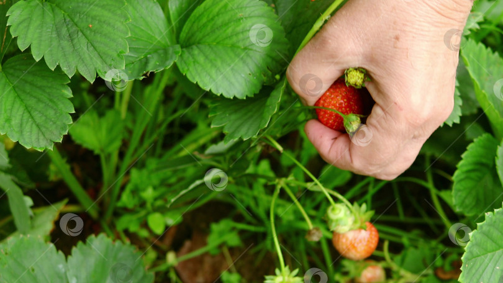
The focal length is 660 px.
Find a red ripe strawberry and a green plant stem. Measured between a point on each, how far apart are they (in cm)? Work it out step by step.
Red ripe strawberry: at (339, 103), depth ≈ 31.3 cm
Green plant stem: at (274, 229), depth ≈ 34.1 cm
Gap in the image plane ≈ 7.0 cm
Depth gap = 34.1 − 31.3 = 2.8 cm
Total distance = √(gap in the image plane² + depth gap²) = √(7.0² + 2.8²) = 7.5 cm
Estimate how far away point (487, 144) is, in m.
0.381
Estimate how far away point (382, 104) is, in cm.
30.0
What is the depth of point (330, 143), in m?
0.324
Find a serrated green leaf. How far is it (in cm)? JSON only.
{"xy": [477, 178], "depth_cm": 38.0}
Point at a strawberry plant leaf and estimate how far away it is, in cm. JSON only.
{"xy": [246, 113], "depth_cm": 32.8}
